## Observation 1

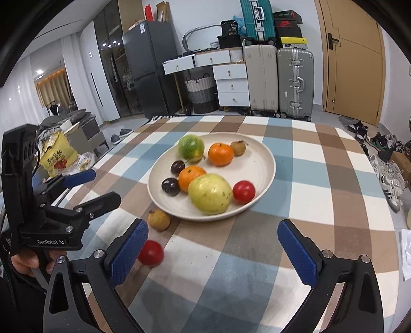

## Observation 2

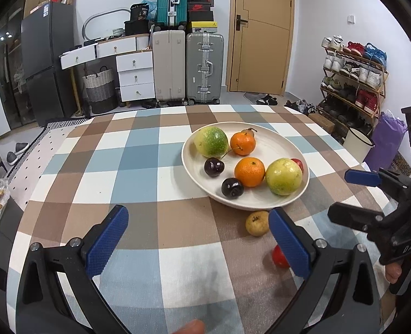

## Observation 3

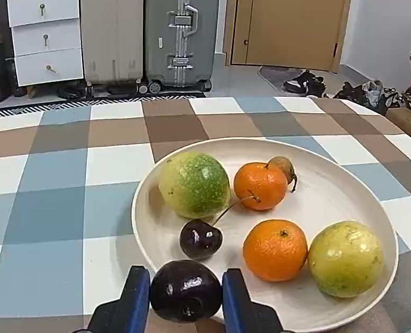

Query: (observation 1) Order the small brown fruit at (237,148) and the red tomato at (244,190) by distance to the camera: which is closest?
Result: The red tomato is closer to the camera.
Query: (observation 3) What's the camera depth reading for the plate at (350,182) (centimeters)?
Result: About 27.6 cm from the camera.
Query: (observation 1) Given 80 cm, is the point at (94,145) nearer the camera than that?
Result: no
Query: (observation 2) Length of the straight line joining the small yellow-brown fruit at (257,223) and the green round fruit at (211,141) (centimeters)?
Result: That's roughly 13.1 cm.
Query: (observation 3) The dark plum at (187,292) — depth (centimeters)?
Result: It's about 11.1 cm away.
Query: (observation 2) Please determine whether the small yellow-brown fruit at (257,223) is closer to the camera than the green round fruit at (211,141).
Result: yes
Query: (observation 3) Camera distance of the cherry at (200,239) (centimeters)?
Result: The depth is 20.5 cm.
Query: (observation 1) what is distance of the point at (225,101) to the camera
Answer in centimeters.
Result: Estimated at 162.9 cm.
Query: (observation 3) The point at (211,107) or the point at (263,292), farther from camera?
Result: I'd go with the point at (211,107).
